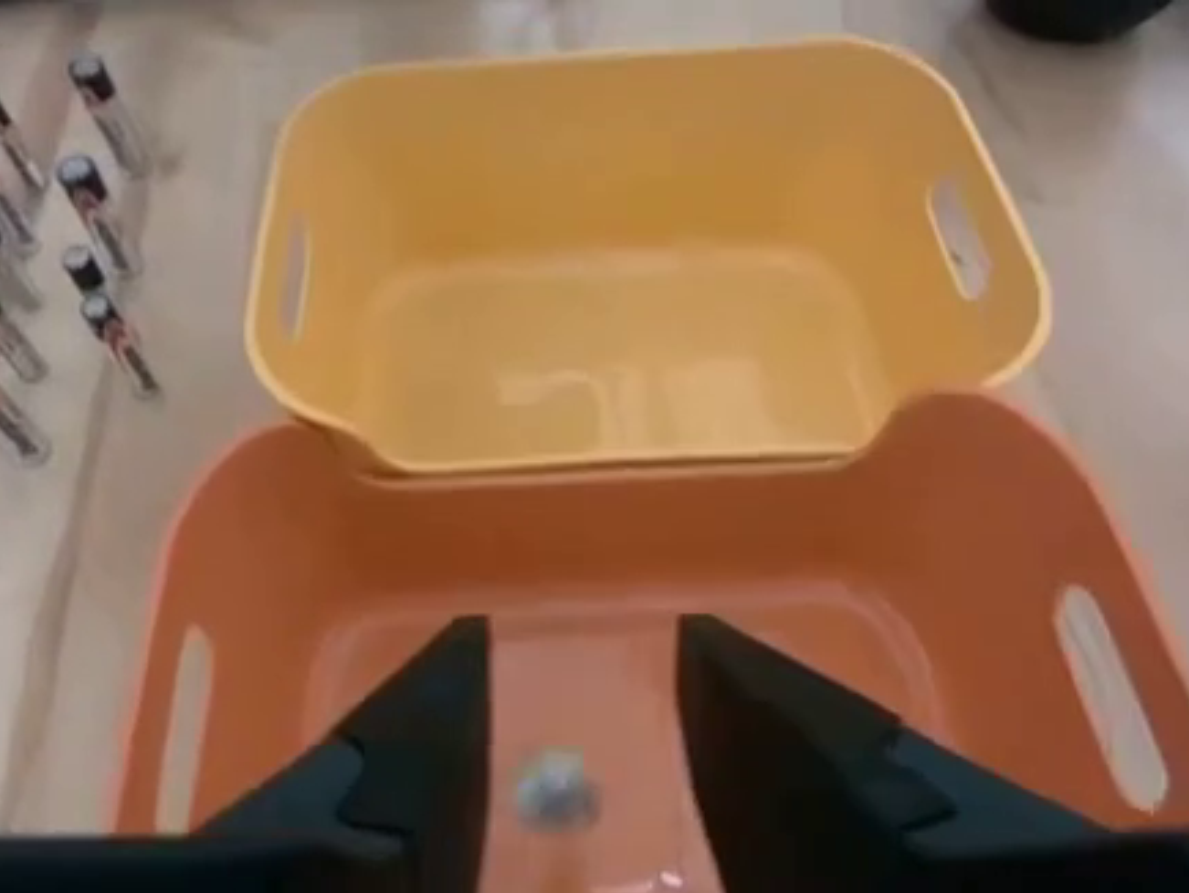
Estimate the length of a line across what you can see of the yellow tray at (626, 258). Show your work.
Physical size ≈ 19.7 cm
Edges: (252, 285), (1023, 234)
Size in the image = √((1023 - 252)² + (285 - 234)²) = 773 px
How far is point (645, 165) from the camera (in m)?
0.303
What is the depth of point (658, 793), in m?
0.230
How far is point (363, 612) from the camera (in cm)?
24.8
